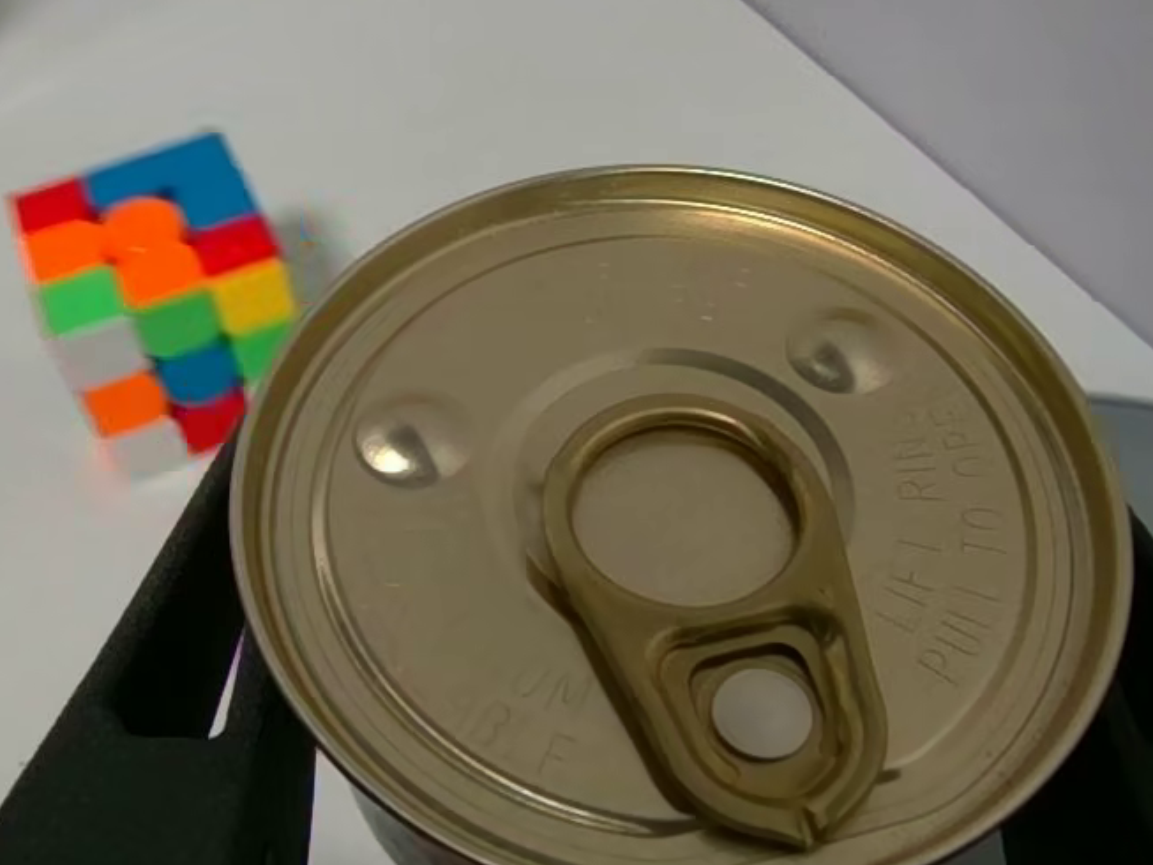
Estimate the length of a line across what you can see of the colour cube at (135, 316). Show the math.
True size ≈ 5.4 cm
Opposite edges: (51, 345), (283, 267)
Size in pixels = √((283 − 51)² + (345 − 267)²) = 245 px
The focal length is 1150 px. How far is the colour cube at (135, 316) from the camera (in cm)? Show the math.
Distance = focal length × true size ÷ size in pixels = 1150 × 5.4 ÷ 245 = 25.3 cm
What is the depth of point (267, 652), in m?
0.087
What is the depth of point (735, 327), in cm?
10.4
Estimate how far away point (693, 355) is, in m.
0.102
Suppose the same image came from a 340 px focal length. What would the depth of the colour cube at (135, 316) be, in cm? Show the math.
Distance = focal length × true size ÷ size in pixels = 340 × 5.4 ÷ 245 = 7.5 cm
